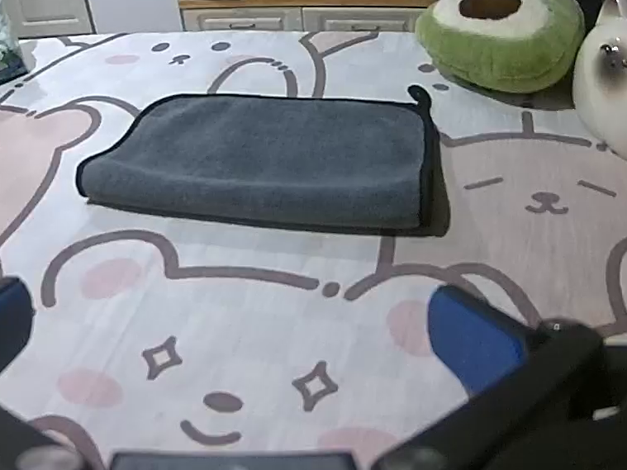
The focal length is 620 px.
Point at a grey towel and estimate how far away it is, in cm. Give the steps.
Pixel: (257, 160)
Endpoints: (87, 159), (438, 159)
Size in pixels = 438 − 87 = 351 px
Physical size ≈ 30.3 cm
Distance from the camera = focal length × physical size ÷ size in pixels = 620 × 30.3 ÷ 351 = 53.5 cm
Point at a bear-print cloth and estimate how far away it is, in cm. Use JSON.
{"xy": [188, 335], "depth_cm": 39.9}
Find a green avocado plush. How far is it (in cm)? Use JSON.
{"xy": [510, 33], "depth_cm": 53.7}
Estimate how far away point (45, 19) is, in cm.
273.1
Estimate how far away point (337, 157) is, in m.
0.525
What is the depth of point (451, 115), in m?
0.576
